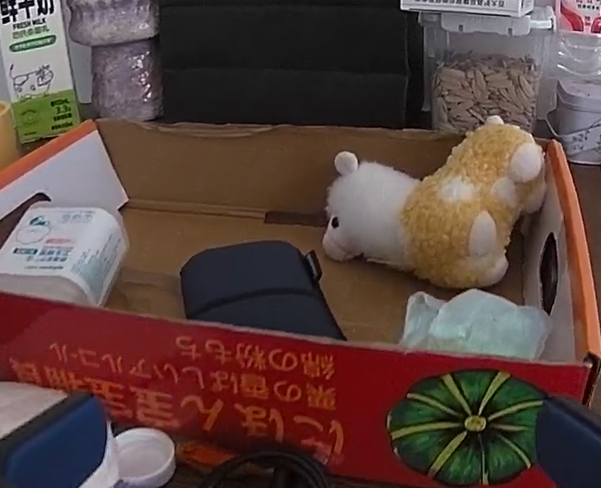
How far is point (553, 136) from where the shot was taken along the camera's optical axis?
0.584 meters

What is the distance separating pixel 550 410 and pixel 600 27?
1.813 ft

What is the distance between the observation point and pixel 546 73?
59.4 cm

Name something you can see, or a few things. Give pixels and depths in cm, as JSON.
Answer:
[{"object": "white-and-yellow plush", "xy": [438, 212], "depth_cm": 34.0}, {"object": "red box", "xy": [287, 393], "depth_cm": 23.3}, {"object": "pale green packet", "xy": [469, 322], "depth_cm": 24.5}, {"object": "navy pouch", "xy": [256, 291], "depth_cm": 31.5}]

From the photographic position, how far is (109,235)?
0.348 metres

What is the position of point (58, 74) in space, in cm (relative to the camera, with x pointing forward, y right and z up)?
(65.4, -25.9, 18.0)

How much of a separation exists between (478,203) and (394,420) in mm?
154

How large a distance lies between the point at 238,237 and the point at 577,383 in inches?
11.01

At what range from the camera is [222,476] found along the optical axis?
237 mm

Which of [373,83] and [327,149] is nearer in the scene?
[327,149]

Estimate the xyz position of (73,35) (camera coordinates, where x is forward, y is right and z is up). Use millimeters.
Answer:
(658, -247, 224)

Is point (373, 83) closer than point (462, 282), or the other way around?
point (462, 282)

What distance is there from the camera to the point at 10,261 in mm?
325

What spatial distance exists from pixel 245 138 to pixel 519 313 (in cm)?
24.6

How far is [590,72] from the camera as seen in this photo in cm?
58.0

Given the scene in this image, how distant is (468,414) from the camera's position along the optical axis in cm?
21.5

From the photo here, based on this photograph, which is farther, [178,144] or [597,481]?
[178,144]

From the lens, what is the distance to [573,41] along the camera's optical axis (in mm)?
576
